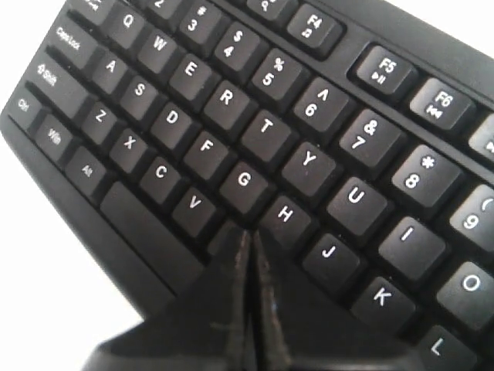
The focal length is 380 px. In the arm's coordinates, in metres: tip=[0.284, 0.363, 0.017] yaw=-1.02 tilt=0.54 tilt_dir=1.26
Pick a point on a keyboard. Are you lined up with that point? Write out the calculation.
Keyboard: pixel (172, 123)
Spot straight below the gripper: (260, 271)
Error right in the image ≈ -0.037 m
Error up in the image ≈ 0.052 m
Image right, in the arm's axes = (cos(yaw), sin(yaw)) = (cos(-1.02), sin(-1.02)) = (0.523, -0.852)
Image up, in the arm's axes = (-sin(yaw), cos(yaw)) = (0.852, 0.523)
Move = error right × image right + error up × image up = -0.037 × (0.523, -0.852) + 0.052 × (0.852, 0.523) = (0.025, 0.059) m
New position = tip + move = (0.284, 0.363) + (0.025, 0.059) = (0.309, 0.422) m
Distance to move = √(0.025² + 0.059²) = 0.064 m
Lined up (within 0.02 m)? 0.064 ≥ 0.02, so no
